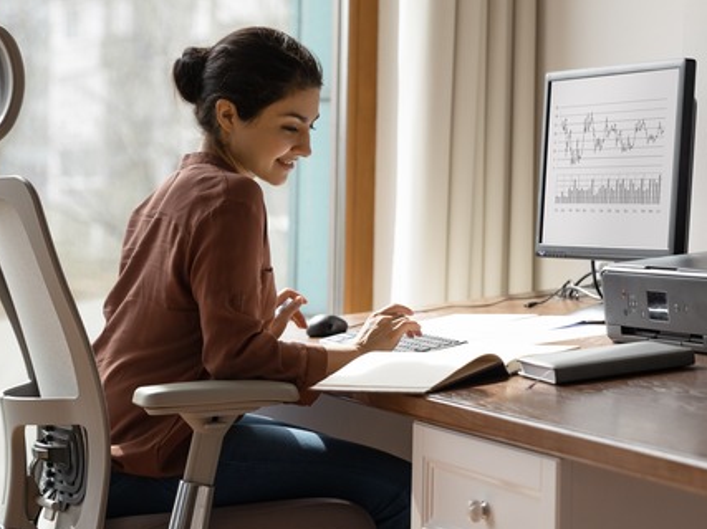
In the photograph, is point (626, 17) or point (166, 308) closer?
point (166, 308)

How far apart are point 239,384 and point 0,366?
1143mm

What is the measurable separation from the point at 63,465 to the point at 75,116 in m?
1.12

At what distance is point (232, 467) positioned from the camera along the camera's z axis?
5.49 ft

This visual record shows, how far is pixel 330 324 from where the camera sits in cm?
214

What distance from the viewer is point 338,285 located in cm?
307

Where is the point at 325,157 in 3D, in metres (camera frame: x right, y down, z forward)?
(-0.07, -0.26, 3.04)

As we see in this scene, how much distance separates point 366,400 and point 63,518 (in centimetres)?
42

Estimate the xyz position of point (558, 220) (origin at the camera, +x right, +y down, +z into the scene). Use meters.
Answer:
(0.39, -0.08, 2.40)

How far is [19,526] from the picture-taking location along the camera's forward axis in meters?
1.65

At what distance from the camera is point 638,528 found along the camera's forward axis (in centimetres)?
138

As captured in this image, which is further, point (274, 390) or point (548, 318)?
point (548, 318)

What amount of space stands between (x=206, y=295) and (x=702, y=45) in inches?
47.3

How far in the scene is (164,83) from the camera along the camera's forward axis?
270 cm

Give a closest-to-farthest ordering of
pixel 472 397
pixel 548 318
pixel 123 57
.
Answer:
pixel 472 397 < pixel 548 318 < pixel 123 57

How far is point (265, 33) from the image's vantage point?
6.18ft

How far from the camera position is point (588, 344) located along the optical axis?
1871mm

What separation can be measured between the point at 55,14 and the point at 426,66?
84 centimetres

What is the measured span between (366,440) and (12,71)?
95 cm

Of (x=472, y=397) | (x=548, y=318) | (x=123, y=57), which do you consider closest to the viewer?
(x=472, y=397)

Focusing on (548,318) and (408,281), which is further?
(408,281)

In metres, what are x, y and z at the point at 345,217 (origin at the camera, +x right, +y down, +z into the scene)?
(-0.02, -0.11, 3.05)

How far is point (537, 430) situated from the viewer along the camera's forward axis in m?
1.30
